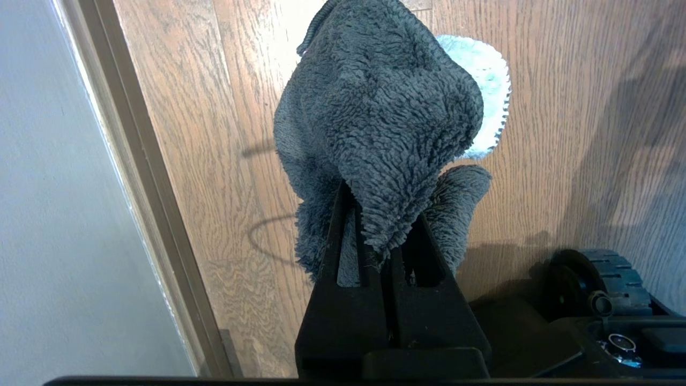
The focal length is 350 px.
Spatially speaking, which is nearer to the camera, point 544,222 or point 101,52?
point 101,52

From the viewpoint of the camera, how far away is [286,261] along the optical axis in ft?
1.82

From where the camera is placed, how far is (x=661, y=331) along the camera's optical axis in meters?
0.34

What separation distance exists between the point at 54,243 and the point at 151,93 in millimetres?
217

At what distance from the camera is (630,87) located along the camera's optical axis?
437 mm

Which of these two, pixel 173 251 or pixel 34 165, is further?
pixel 173 251

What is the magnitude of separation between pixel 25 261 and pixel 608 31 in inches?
26.05

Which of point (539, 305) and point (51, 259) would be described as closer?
point (51, 259)

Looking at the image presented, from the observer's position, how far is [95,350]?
37.2 centimetres

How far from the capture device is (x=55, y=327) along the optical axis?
330mm

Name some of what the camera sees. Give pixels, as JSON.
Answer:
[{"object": "cloth", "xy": [375, 123]}]

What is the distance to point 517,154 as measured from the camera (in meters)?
0.48

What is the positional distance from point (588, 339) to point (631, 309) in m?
0.12

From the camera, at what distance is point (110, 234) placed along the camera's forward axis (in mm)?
403

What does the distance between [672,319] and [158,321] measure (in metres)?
0.61

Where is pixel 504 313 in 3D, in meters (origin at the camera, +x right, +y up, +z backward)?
(0.238, -0.171, -0.508)

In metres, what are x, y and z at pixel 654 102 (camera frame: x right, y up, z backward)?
(0.401, 0.123, -0.443)

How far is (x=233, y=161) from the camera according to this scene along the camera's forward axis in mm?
488
